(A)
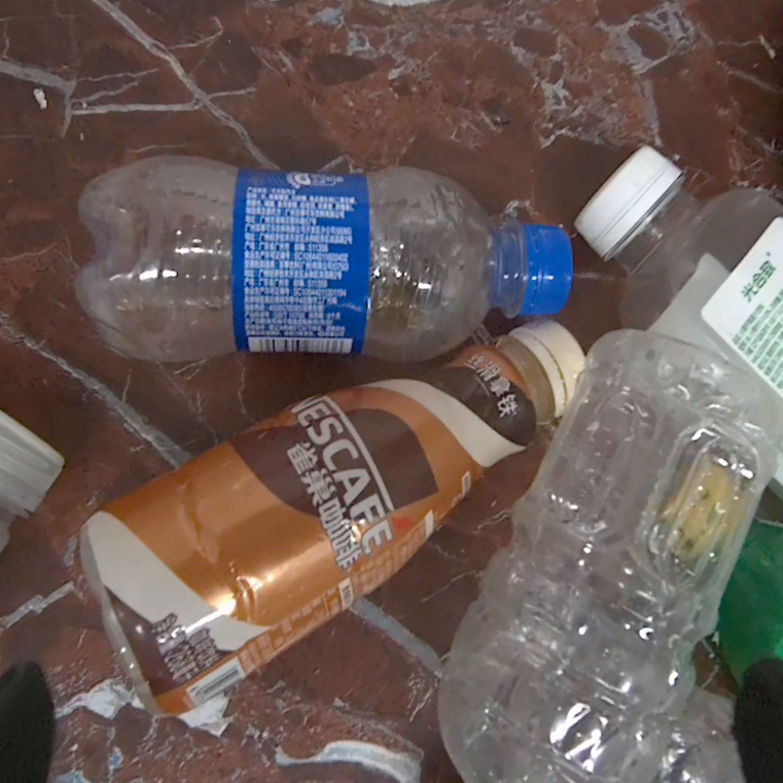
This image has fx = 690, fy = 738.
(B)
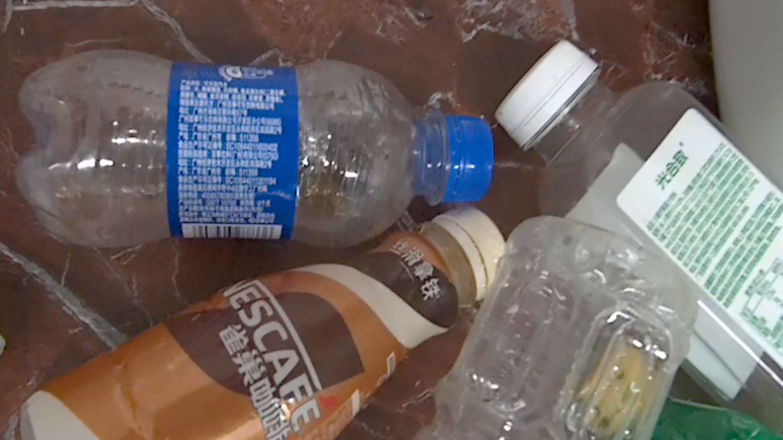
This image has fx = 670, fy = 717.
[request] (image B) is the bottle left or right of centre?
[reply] Left.
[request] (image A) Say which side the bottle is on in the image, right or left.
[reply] Left.
